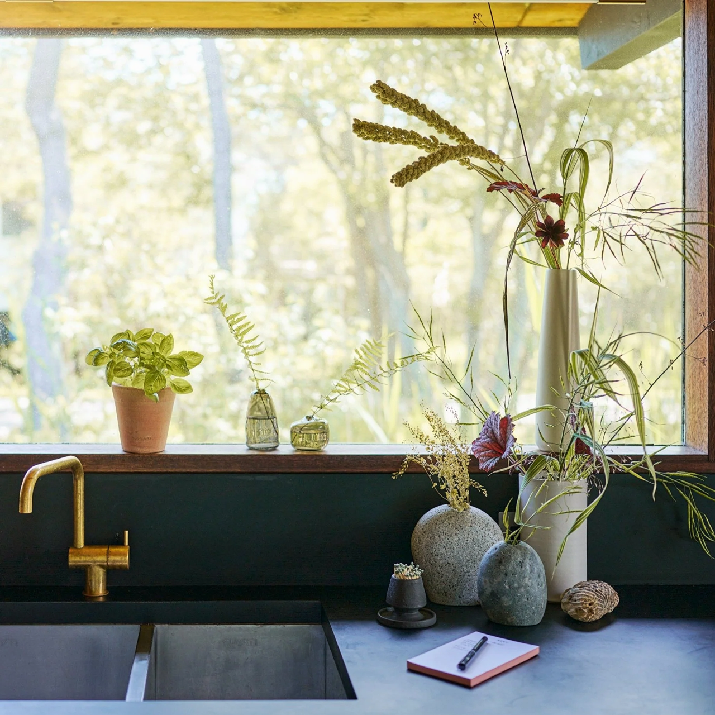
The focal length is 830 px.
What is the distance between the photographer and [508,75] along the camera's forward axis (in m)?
1.97

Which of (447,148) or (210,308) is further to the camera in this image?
(210,308)

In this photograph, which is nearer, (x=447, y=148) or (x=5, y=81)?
(x=447, y=148)

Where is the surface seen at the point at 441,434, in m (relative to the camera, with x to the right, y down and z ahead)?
(0.17, 0.16, 1.71)

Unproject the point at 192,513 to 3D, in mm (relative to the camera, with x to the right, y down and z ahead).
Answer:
(-355, 337, 1801)

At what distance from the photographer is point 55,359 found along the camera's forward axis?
76.8 inches

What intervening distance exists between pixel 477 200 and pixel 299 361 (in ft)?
1.86

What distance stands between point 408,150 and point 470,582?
98cm

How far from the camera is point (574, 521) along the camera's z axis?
165 centimetres

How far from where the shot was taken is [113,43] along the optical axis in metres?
1.95

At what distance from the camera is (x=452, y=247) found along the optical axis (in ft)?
6.48

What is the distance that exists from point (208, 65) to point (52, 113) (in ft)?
1.25

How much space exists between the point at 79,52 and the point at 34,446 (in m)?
0.92

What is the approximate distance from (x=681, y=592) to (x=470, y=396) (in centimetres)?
61

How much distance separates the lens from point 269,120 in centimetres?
196

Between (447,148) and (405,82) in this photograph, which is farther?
(405,82)

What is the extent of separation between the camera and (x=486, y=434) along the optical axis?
163 cm

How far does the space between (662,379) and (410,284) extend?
0.64 metres

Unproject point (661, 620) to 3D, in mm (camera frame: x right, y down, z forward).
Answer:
(577, 499, 1584)

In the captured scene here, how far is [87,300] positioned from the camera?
1.95 metres

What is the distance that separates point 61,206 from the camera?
76.6 inches
